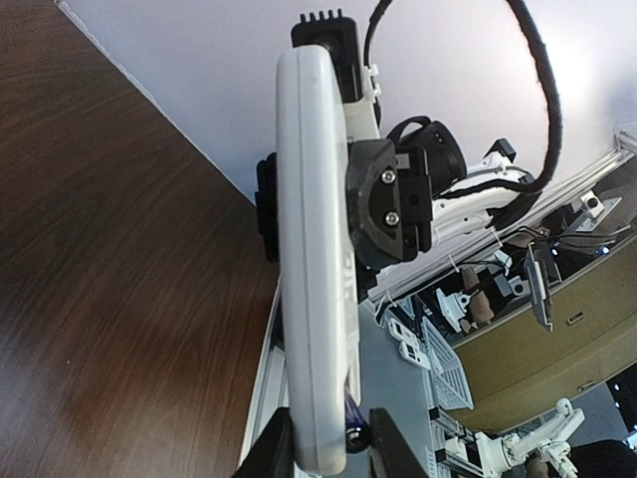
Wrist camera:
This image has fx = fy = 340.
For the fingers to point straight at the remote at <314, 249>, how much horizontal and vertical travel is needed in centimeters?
0.4 to the left and 5.3 up
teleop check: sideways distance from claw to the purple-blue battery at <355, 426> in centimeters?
0.7 to the right
